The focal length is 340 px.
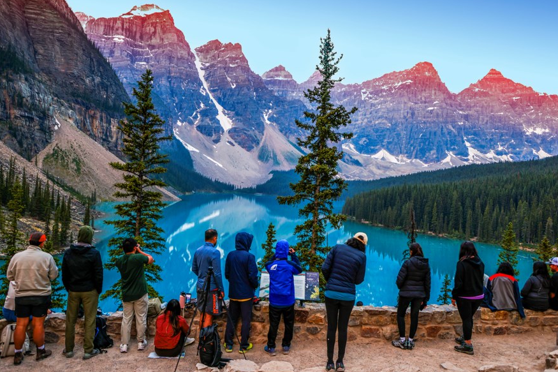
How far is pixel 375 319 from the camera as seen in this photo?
27.6 feet

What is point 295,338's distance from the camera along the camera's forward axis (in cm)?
827

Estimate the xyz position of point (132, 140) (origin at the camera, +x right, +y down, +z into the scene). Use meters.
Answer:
(-7.47, -2.34, 17.39)

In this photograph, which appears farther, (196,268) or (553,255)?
(553,255)

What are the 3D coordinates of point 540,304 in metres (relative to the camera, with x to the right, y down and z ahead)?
(6.86, 3.09, 9.03)

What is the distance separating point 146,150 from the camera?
18691 millimetres

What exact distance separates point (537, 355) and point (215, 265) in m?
7.62

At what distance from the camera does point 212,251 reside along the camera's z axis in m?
7.52

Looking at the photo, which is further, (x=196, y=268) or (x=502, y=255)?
(x=502, y=255)

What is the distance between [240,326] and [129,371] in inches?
94.7

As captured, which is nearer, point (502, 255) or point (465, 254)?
point (465, 254)

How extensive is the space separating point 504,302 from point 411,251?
3.34m

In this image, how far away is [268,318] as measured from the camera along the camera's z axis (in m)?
8.10

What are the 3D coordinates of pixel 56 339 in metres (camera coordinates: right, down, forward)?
(-5.01, 3.46, 7.78)

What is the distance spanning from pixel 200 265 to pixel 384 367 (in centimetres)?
437

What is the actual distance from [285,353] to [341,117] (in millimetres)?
12483

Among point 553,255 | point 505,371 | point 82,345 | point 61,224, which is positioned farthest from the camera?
point 61,224

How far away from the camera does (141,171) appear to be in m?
17.5

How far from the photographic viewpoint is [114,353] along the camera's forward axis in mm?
7432

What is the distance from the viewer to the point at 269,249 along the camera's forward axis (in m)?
24.2

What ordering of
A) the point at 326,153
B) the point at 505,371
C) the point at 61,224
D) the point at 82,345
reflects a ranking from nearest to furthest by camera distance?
the point at 505,371
the point at 82,345
the point at 326,153
the point at 61,224

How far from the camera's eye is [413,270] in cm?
758

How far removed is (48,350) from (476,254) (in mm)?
9468
